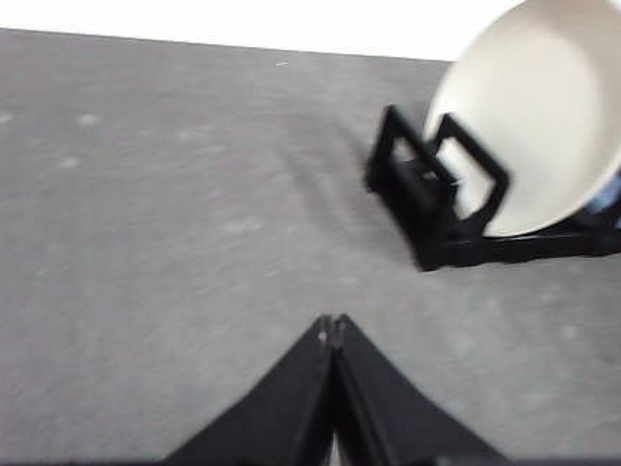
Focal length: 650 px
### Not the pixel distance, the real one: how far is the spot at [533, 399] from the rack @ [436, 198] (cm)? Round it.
Estimated: 16 cm.

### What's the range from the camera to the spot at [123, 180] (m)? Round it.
Its depth is about 0.51 m.

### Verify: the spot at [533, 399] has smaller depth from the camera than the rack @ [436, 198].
yes

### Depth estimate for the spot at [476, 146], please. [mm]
The depth is 503 mm.

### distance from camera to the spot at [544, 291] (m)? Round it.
Depth: 0.49 m.

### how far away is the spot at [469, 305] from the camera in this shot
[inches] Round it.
Estimated at 18 in.

